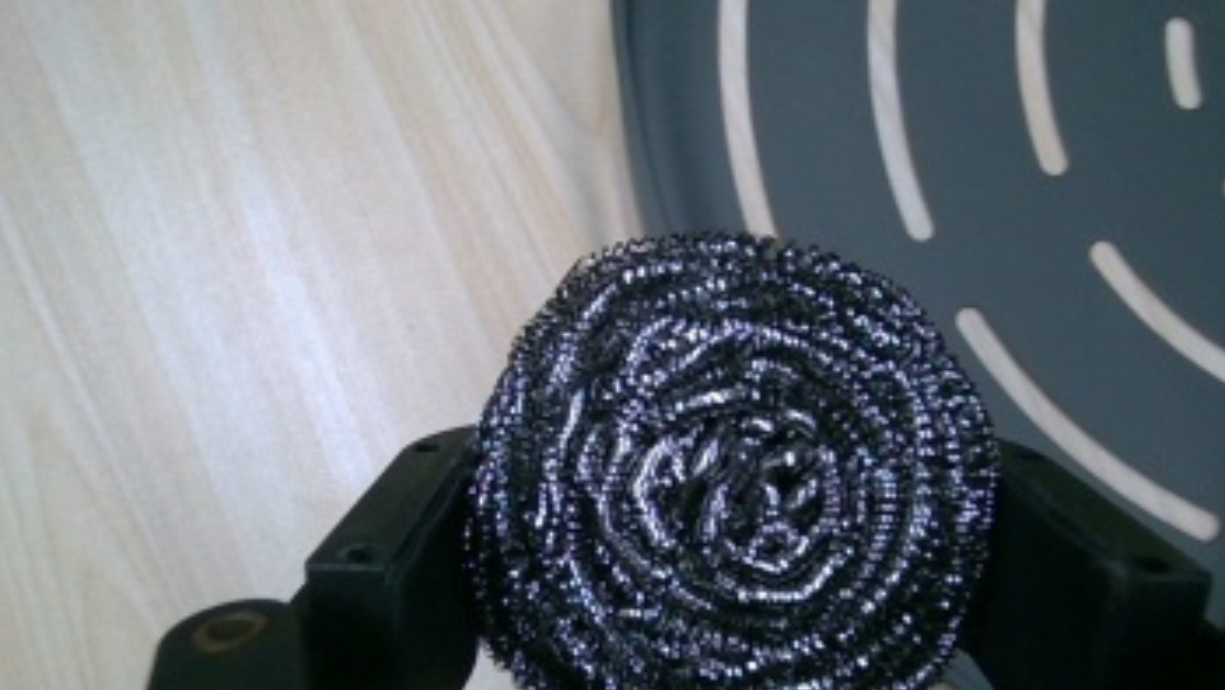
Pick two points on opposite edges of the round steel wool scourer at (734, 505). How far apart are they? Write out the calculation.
True span ≈ 4.8 cm
Edge pixels: (473, 484), (989, 526)
Span in pixels = √((989 − 473)² + (526 − 484)²) = 518 px
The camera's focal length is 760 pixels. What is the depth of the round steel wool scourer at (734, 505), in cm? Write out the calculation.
Depth = focal length × true span ÷ span in pixels = 760 × 4.8 ÷ 518 = 7.0 cm
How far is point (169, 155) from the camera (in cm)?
20.3
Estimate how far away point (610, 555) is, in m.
0.066
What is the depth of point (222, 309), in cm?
20.0
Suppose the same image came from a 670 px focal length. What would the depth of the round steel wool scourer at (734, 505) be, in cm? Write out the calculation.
Depth = focal length × true span ÷ span in pixels = 670 × 4.8 ÷ 518 = 6.2 cm
